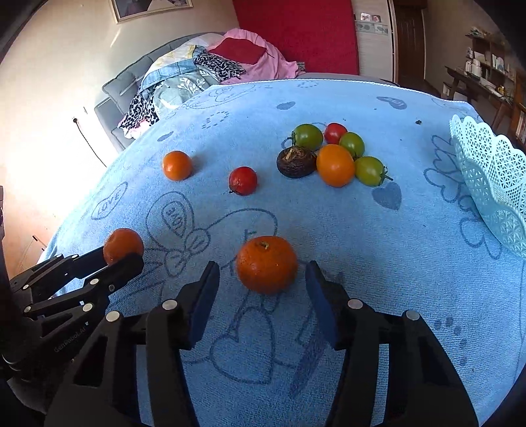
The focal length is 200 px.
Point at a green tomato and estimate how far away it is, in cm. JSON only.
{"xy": [371, 172], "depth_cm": 15.7}
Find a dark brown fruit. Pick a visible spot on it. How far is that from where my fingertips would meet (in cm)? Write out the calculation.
Where the fingertips would meet: pixel (262, 271), depth ≈ 12.9 cm
Dark brown fruit: pixel (296, 162), depth ≈ 18.4 cm
Ahead = object depth − fingertip depth = 18.4 − 12.9 = 5.5 cm
Right of the fingertips ≈ 3.3 cm
Down from the fingertips ≈ -8.6 cm
Straight-line distance = √(ahead² + right² + down²) = √(5.5² + 3.3² + (-8.6)²) = 10.7 cm
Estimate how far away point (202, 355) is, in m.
0.109
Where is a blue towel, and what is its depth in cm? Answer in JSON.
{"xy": [411, 242], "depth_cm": 12.6}
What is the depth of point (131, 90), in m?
1.199
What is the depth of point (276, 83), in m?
0.436
